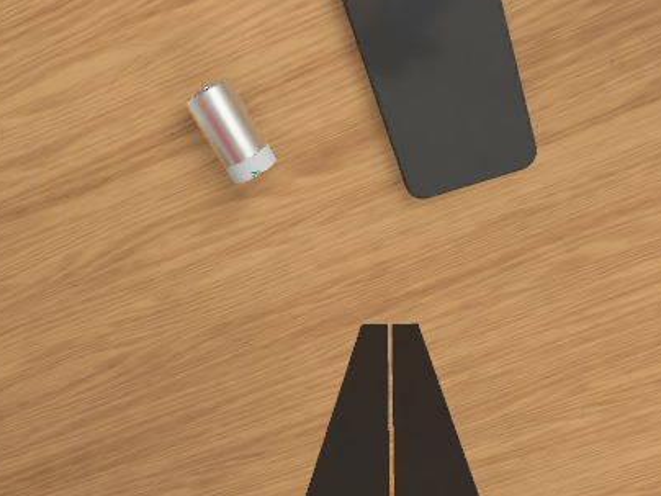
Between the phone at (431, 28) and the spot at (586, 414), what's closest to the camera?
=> The phone at (431, 28)
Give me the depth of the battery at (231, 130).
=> 29.4cm
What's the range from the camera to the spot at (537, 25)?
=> 27.8cm
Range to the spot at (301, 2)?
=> 28.5cm
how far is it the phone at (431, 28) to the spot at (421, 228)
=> 11.7cm
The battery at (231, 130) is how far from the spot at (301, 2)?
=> 7.5cm
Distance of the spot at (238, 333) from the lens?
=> 38.2cm
